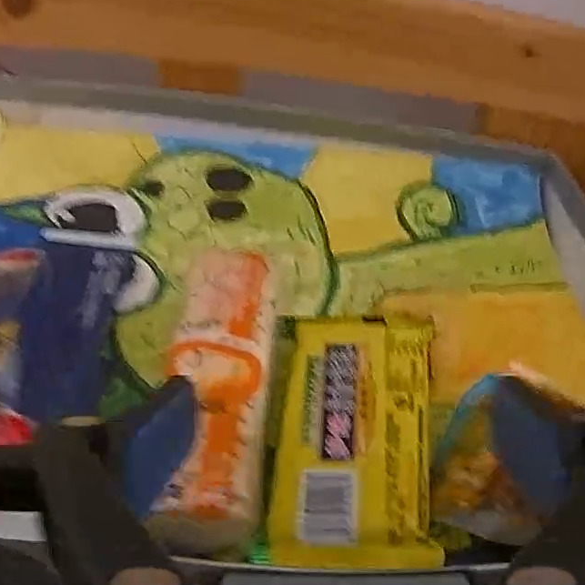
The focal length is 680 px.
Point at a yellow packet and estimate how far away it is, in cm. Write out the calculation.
Position in the image: (350, 474)
Edges: (278, 445), (427, 442)
Span in pixels = sqrt((427 - 278)^2 + (445 - 442)^2) = 149 px
True span: about 5.0 cm
Distance from the camera = focal length * true span / span in pixels = 680 * 5.0 / 149 = 22.8 cm
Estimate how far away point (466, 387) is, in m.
0.266
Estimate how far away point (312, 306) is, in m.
0.303
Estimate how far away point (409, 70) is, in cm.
37.1
